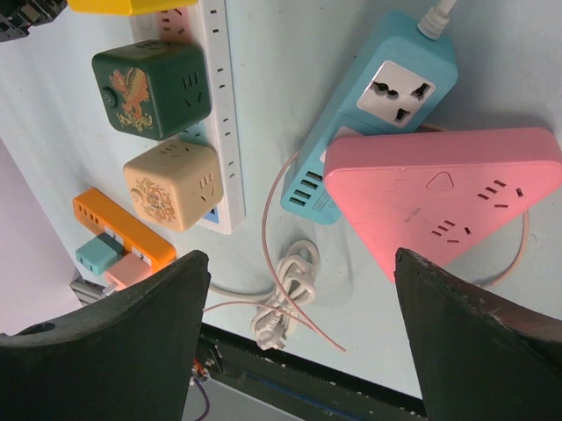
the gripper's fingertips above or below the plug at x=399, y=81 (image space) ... below
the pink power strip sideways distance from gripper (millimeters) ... right by 75
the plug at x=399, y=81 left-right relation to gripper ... right
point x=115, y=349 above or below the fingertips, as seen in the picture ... below
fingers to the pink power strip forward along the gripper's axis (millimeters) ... 72
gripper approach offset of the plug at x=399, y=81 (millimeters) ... 109
